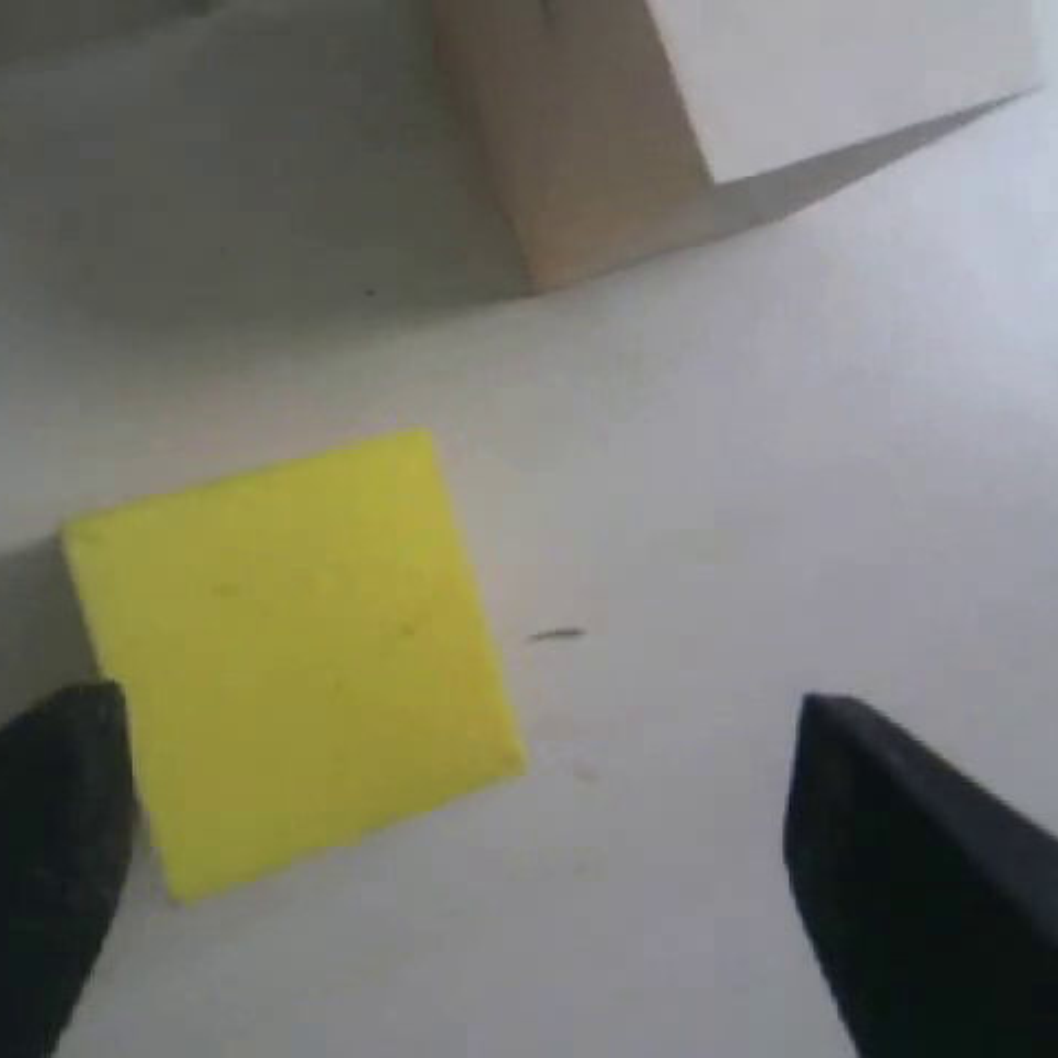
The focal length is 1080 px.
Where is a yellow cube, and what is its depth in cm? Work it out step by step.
Location: (283, 616)
Opposite edges: (242, 474), (352, 840)
Size in pixels = sqrt((352 - 242)^2 + (840 - 474)^2) = 382 px
Real size: about 5.9 cm
Depth = focal length * real size / size in pixels = 1080 * 5.9 / 382 = 16.7 cm
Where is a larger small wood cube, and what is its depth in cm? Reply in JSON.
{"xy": [651, 126], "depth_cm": 19.0}
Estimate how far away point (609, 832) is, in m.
0.25
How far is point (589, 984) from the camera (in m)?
0.24
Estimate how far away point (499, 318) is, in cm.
25.0
